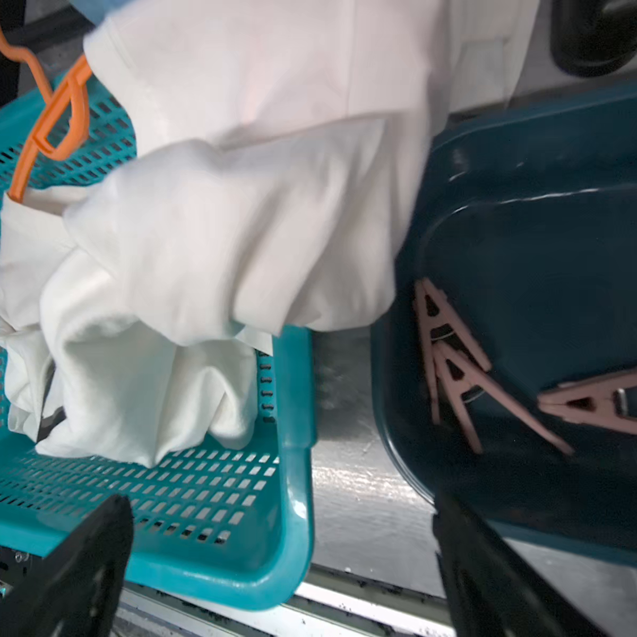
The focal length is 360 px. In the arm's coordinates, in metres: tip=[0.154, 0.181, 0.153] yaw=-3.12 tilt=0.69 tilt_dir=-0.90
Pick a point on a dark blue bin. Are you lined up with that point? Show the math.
Dark blue bin: at (587, 235)
Spot straight below the gripper: (378, 414)
Offset right in the image ~ 0.105 m
Offset up in the image ~ 0.094 m
Image right, in the arm's axes = (cos(yaw), sin(yaw)) = (cos(-3.12), sin(-3.12)) = (-1.000, -0.022)
Image up, in the arm's axes = (-sin(yaw), cos(yaw)) = (0.022, -1.000)
Move = offset right * image right + offset up * image up = 0.105 * (-1.000, -0.022) + 0.094 * (0.022, -1.000) = (-0.103, -0.096) m
New position = tip + move = (0.154, 0.181) + (-0.103, -0.096) = (0.051, 0.085) m
Distance to move = sqrt((-0.103)**2 + (-0.096)**2) = 0.141 m
Lined up (within 0.02 m)? 0.141 >= 0.02, so no
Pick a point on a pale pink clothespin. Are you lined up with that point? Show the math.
Pale pink clothespin: at (580, 401)
Spot straight below the gripper: (378, 414)
Offset right in the image ~ 0.098 m
Offset up in the image ~ 0.015 m
Image right, in the arm's axes = (cos(yaw), sin(yaw)) = (cos(-3.12), sin(-3.12)) = (-1.000, -0.022)
Image up, in the arm's axes = (-sin(yaw), cos(yaw)) = (0.022, -1.000)
Move = offset right * image right + offset up * image up = 0.098 * (-1.000, -0.022) + 0.015 * (0.022, -1.000) = (-0.098, -0.017) m
New position = tip + move = (0.154, 0.181) + (-0.098, -0.017) = (0.056, 0.164) m
Distance to move = sqrt((-0.098)**2 + (-0.017)**2) = 0.099 m
Lined up (within 0.02 m)? 0.099 >= 0.02, so no
